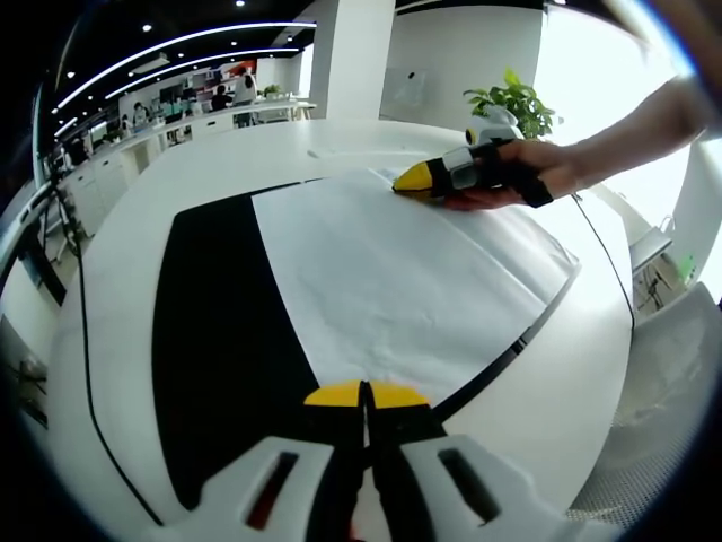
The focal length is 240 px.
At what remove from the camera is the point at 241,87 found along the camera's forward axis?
2846mm

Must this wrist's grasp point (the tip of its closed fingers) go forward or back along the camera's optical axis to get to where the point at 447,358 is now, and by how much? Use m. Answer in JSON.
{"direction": "forward", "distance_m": 0.022}

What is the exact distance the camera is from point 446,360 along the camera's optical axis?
137 millimetres

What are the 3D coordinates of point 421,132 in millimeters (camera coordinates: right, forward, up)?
(234, 840, 570)

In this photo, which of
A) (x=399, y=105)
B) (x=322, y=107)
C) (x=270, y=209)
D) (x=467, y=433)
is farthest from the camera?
(x=399, y=105)

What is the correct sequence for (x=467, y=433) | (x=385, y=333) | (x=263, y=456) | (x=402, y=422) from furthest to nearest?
(x=385, y=333) → (x=467, y=433) → (x=402, y=422) → (x=263, y=456)

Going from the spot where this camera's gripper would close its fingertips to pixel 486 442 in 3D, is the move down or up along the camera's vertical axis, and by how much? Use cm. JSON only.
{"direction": "down", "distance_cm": 4.1}

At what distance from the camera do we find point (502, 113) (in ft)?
0.72

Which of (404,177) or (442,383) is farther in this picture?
(404,177)

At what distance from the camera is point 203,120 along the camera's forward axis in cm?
142.1

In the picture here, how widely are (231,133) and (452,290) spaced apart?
2.856 ft

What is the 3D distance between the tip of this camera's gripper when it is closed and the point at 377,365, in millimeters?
18

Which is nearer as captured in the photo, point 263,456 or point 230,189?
point 263,456

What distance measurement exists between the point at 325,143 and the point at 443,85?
109.65 inches

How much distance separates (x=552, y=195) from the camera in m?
0.20

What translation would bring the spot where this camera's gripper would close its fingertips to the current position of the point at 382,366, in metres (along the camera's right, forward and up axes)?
(0.007, 0.016, 0.003)

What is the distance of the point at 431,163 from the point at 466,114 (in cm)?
276.4

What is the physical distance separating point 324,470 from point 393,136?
2.614 feet

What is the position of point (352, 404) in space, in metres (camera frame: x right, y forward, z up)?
(-0.005, 0.085, -0.053)

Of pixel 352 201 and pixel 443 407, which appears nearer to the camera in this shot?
pixel 443 407

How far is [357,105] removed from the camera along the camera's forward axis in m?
2.40

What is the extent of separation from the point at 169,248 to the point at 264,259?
0.12 metres

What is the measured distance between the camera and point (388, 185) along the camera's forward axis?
11.92 inches

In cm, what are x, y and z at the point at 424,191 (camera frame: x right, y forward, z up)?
(7.2, 26.6, 9.5)

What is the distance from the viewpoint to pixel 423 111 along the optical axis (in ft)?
8.40

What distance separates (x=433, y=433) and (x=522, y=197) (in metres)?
0.26

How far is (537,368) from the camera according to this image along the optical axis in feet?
0.44
